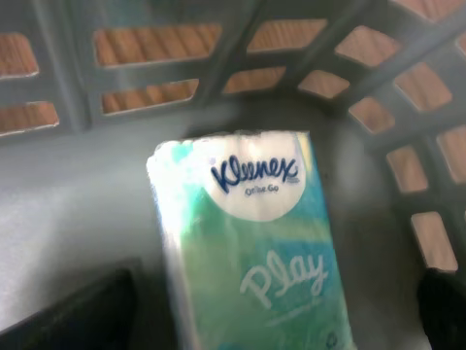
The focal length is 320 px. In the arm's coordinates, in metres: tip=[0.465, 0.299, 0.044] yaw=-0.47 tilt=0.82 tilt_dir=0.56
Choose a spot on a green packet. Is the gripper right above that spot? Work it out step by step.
Green packet: pixel (256, 285)
Spot straight below the gripper: (269, 287)
Gap right in the image ≈ -0.006 m
Gap up in the image ≈ 0.001 m
Image right, in the arm's axes = (cos(yaw), sin(yaw)) = (cos(-0.47), sin(-0.47)) = (0.892, -0.453)
Image up, in the arm's axes = (-sin(yaw), cos(yaw)) = (0.453, 0.892)
Move = gap right * image right + gap up * image up = -0.006 * (0.892, -0.453) + 0.001 * (0.453, 0.892) = (-0.005, 0.004) m
Goal = tip + move = (0.465, 0.299) + (-0.005, 0.004) = (0.460, 0.303) m
Distance to move = sqrt((-0.005)^2 + 0.004^2) = 0.006 m
Lined up (within 0.02 m)? 0.006 < 0.02, so yes
